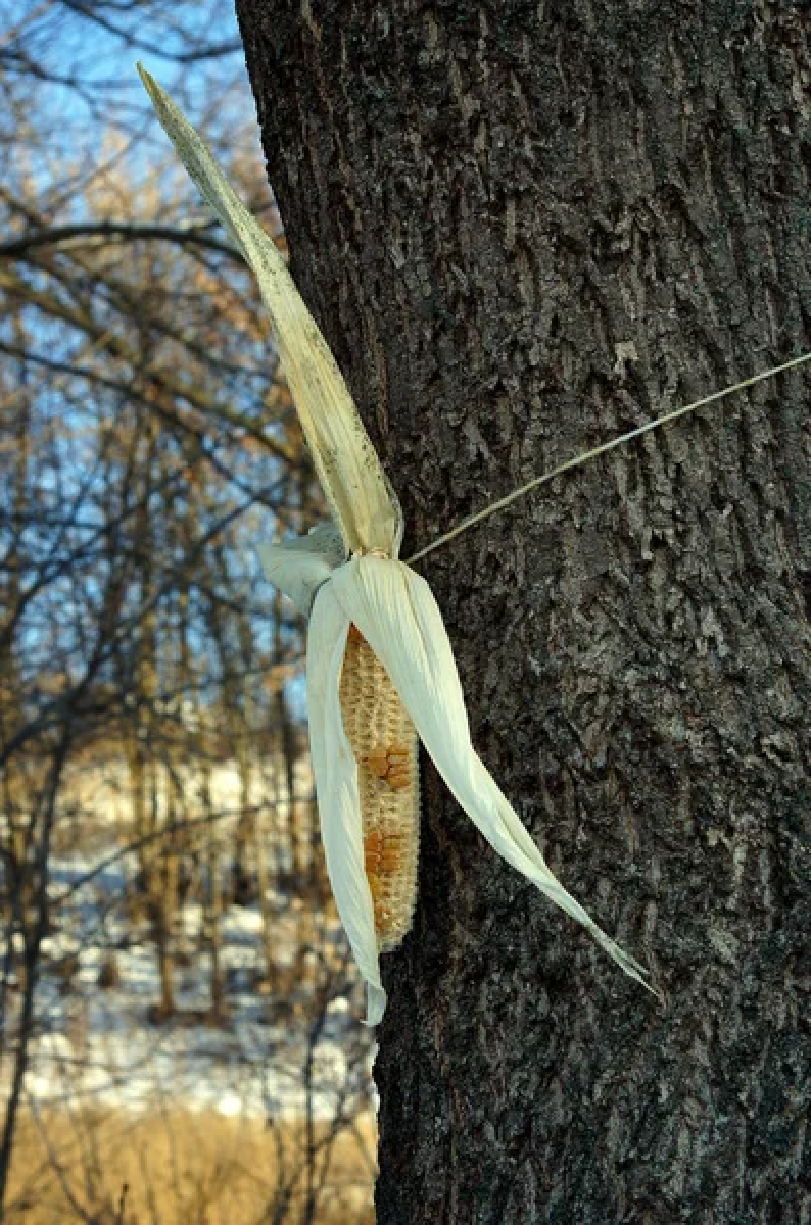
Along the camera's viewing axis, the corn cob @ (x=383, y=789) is 1009 mm out.
